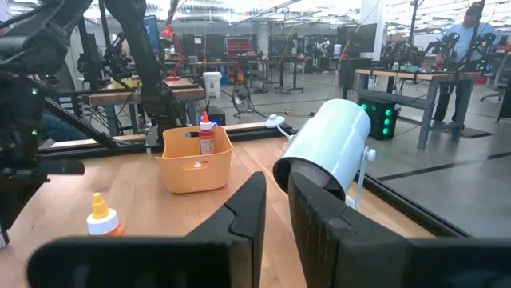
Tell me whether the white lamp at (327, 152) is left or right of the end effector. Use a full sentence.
From the hand's current position, the white lamp at (327, 152) is to the right.

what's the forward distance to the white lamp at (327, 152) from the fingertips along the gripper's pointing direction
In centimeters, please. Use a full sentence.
The fingertips would come level with the white lamp at (327, 152) after a forward move of 22.0 centimeters.

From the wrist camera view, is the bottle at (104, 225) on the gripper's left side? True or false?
True.

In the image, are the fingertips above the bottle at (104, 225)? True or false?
True.

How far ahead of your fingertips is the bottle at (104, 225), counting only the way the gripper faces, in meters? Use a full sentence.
Measured along the approach axis, the fingertips are short of the bottle at (104, 225) by 0.113 meters.

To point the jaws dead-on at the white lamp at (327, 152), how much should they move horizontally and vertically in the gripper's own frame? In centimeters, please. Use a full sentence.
Aligning the claw with the white lamp at (327, 152) in the end effector's frame takes 8.5 centimeters to the right and 7.6 centimeters down.

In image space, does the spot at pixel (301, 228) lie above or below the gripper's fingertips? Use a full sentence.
The spot at pixel (301, 228) appears below the gripper's fingertips in the photo.

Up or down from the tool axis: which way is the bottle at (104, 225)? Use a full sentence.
To aim directly at the bottle at (104, 225), the end effector must shift, in its own frame, down.

